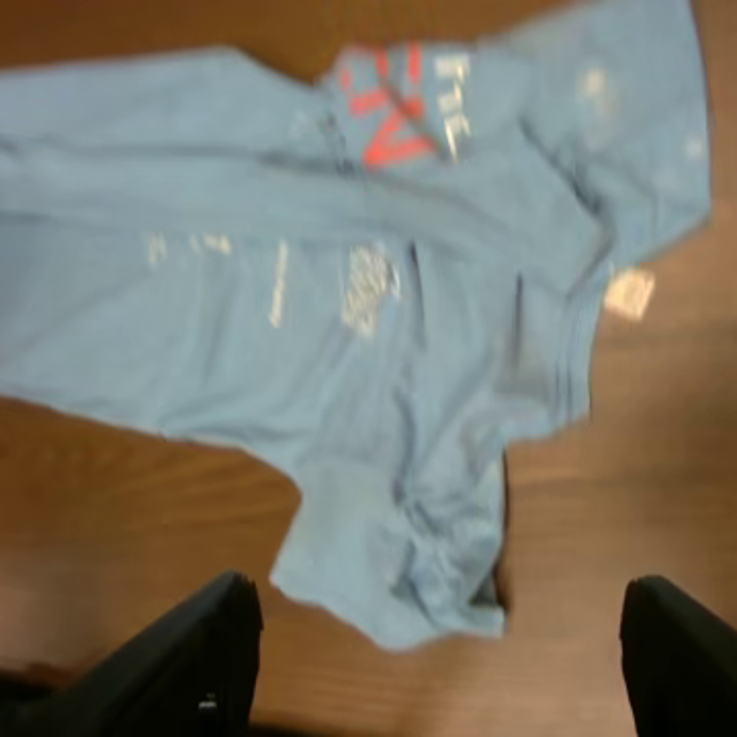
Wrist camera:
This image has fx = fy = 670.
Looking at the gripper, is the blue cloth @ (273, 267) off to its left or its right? left
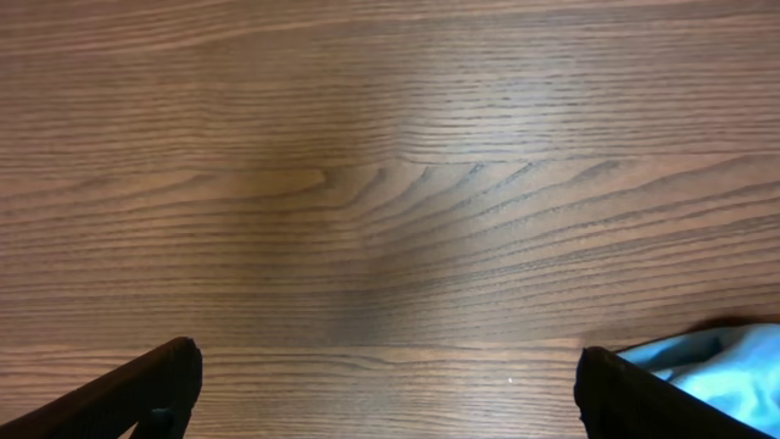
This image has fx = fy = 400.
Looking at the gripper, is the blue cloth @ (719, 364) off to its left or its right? right
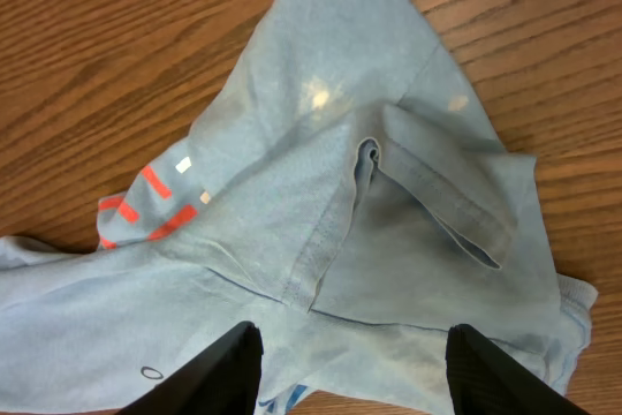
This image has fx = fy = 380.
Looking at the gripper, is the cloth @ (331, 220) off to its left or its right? left
